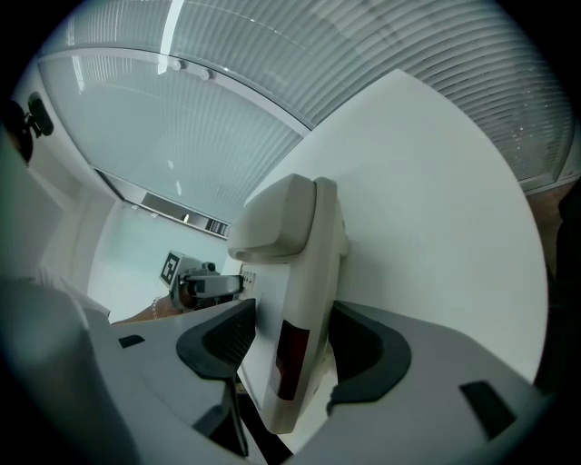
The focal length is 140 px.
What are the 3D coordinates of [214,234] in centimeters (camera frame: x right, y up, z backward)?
(-107.3, -5.7, -180.0)

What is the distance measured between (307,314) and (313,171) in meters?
0.239

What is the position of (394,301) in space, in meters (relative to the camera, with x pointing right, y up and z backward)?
(0.082, -0.056, -0.086)

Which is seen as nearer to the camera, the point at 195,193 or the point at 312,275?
the point at 312,275

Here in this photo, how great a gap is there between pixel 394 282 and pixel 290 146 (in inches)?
18.42

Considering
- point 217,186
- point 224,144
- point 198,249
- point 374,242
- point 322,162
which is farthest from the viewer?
point 198,249

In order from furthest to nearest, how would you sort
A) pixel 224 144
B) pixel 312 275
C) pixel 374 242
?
1. pixel 224 144
2. pixel 374 242
3. pixel 312 275

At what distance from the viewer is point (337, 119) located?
0.746 ft

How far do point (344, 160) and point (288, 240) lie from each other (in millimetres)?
176

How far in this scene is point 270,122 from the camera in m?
0.346

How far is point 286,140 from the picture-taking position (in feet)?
1.309

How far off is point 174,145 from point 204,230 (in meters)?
1.505

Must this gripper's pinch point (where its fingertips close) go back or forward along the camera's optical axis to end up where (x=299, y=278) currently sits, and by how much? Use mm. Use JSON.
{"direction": "back", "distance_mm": 33}

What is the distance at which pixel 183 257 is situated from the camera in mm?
208

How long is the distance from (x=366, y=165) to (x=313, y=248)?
0.469ft

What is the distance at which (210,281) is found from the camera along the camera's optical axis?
18.7cm

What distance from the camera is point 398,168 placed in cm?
11.2

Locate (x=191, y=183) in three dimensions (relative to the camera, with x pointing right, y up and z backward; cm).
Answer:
(-57.1, 27.0, -66.6)

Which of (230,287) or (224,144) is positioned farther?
(224,144)

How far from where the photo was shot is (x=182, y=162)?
1.691 ft

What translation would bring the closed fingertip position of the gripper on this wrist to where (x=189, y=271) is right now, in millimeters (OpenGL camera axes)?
(-178, -21, -106)

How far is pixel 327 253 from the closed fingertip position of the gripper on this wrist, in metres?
0.059

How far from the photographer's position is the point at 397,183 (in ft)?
0.364

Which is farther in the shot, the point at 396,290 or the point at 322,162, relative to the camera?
the point at 322,162

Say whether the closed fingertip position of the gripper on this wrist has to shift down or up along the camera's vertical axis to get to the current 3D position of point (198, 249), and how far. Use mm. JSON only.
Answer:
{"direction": "down", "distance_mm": 199}

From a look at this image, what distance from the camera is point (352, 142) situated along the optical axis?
17.8 centimetres
